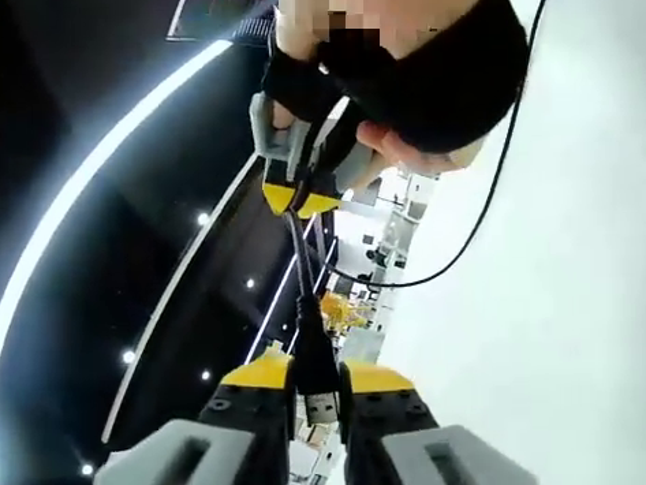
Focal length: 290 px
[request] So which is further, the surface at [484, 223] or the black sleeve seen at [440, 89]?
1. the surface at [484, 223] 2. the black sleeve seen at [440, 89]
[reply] 1
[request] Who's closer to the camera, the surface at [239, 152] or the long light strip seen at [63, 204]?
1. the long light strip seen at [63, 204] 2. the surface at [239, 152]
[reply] 1
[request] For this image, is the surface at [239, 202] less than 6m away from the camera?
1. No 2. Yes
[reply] 2
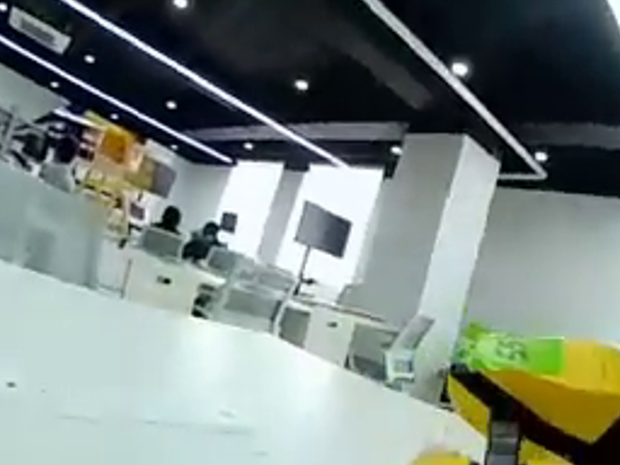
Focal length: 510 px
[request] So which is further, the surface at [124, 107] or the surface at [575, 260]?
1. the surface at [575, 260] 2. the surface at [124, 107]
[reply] 2
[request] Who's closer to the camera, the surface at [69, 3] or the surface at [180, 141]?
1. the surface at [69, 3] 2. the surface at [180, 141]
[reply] 1
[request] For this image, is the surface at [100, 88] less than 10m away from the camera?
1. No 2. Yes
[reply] 2
